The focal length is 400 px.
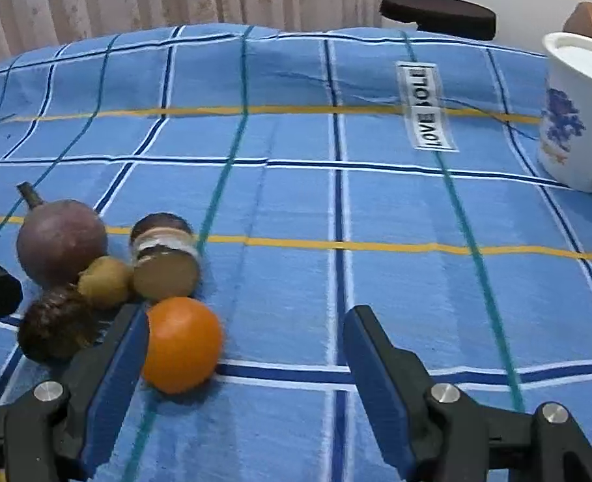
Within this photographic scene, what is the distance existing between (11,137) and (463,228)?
1.401 feet

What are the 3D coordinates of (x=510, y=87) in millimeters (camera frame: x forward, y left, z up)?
(304, -199, 132)

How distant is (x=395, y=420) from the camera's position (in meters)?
0.08

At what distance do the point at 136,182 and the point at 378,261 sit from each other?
0.567 ft

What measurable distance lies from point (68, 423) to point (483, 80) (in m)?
0.37

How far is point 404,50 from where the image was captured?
1.046ft

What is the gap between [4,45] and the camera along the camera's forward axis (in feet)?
2.53

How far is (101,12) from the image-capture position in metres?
1.01

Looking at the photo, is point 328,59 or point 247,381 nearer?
point 247,381

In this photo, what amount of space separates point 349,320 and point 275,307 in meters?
0.07

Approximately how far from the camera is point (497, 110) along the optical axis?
0.31 meters

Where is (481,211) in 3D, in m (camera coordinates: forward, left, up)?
(0.234, -0.118, 0.016)

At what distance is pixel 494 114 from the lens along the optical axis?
0.31 meters

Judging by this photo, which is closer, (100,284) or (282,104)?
(100,284)

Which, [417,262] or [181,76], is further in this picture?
[181,76]

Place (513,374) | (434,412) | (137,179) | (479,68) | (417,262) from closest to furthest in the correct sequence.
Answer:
(434,412) < (513,374) < (417,262) < (137,179) < (479,68)

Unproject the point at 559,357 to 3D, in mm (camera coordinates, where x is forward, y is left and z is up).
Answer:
(153, -126, -56)

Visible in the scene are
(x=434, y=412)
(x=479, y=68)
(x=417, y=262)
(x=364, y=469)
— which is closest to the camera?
(x=434, y=412)

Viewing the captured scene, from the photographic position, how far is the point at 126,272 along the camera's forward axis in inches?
7.03

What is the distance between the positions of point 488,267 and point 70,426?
0.20m

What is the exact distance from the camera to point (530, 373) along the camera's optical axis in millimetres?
149

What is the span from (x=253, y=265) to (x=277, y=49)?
0.22 metres

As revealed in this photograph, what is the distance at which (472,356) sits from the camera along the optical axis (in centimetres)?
16.0
